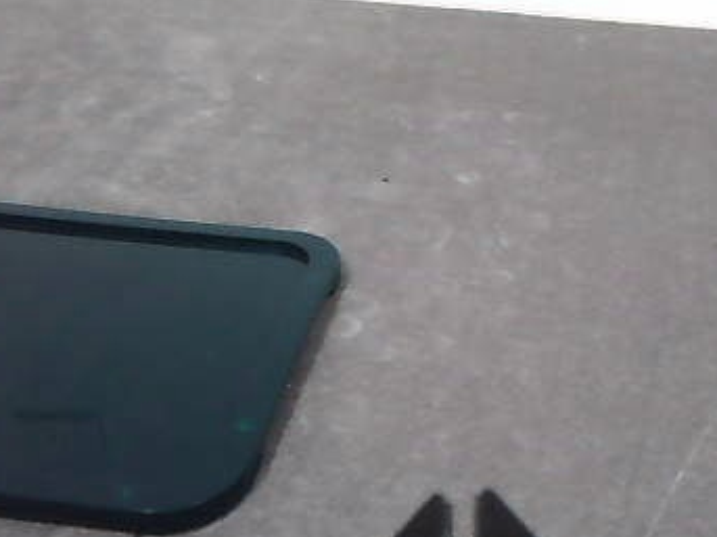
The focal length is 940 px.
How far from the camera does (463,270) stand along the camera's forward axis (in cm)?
39.2

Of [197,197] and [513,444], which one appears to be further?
[197,197]

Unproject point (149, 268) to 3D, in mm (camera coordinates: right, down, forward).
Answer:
(-83, 0, 388)

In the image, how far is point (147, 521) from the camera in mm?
273

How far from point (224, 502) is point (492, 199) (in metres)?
0.219

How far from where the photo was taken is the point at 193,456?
0.295 m

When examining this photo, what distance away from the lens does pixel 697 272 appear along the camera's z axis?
0.389 meters

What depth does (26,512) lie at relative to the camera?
28.0 centimetres

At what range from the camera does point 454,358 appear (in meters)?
0.341

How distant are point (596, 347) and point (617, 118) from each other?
226 millimetres

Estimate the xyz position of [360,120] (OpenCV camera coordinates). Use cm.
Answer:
(0.1, -8.2, 52.3)

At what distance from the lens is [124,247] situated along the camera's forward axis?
401mm

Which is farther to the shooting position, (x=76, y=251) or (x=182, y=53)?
(x=182, y=53)

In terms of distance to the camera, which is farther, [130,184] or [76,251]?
[130,184]

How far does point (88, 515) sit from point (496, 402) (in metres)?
0.133

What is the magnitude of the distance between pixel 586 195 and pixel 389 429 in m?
0.194

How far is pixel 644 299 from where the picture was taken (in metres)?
0.372
